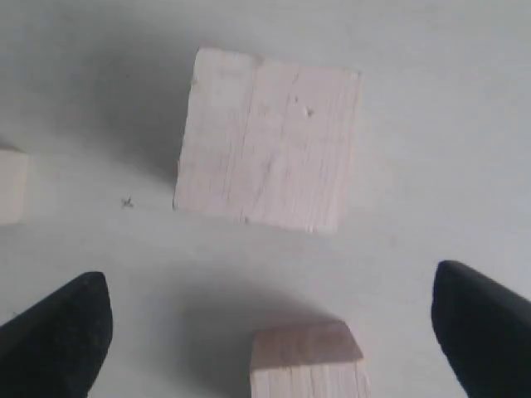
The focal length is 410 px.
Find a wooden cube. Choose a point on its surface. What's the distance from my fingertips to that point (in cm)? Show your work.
Where the fingertips would meet: pixel (269, 298), depth: about 12.0 cm
Wooden cube: pixel (266, 153), depth: about 18.4 cm
Forward = object depth - fingertip depth = 18.4 - 12.0 = 6.4 cm
Right of the fingertips: about -0.1 cm
Down from the fingertips: about -4.7 cm
Distance = sqrt(forward^2 + right^2 + down^2) = sqrt(6.4^2 + (-0.1)^2 + (-4.7)^2) = 7.9 cm
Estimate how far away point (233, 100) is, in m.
0.18
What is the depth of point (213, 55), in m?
0.19
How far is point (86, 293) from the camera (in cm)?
10.6
